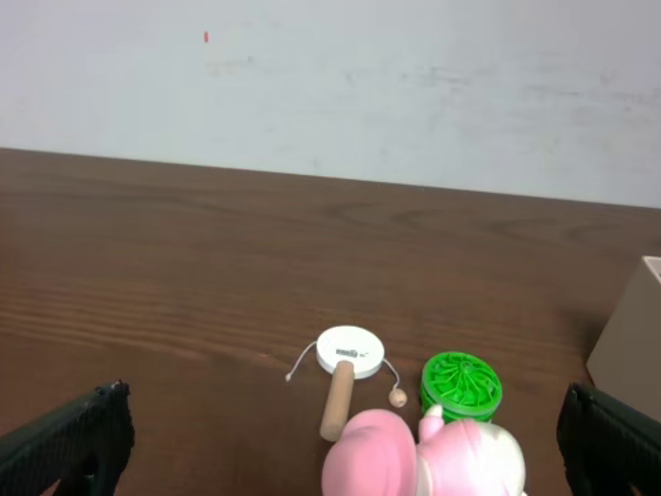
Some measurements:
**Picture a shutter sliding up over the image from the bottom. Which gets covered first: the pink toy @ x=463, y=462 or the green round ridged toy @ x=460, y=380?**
The pink toy

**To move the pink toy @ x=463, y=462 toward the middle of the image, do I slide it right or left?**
Left

